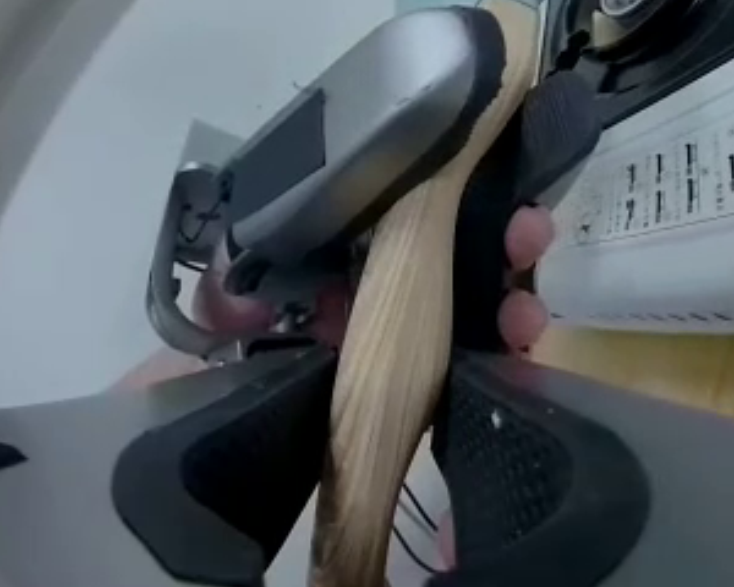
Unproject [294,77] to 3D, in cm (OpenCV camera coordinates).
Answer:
(-9.9, -27.8, 42.2)

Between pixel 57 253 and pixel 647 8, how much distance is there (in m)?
0.602

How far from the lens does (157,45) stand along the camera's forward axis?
383mm

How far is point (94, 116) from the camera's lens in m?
0.376

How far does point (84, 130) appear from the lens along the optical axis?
0.376 m

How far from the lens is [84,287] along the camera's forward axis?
393mm

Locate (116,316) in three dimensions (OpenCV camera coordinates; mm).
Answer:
(-292, 43, 403)

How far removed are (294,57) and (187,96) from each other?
0.155 metres

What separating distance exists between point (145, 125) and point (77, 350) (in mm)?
289

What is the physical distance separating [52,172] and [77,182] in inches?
1.61

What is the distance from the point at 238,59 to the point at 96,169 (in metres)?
0.235

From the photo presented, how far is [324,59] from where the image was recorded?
1.402 feet

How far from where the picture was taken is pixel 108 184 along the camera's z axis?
0.389 metres

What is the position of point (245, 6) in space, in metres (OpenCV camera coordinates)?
(-0.180, -0.393, 0.400)

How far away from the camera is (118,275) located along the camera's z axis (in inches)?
15.76

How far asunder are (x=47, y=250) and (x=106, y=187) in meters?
0.111

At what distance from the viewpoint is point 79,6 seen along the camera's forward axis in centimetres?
34.9

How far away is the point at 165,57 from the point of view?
1.268ft
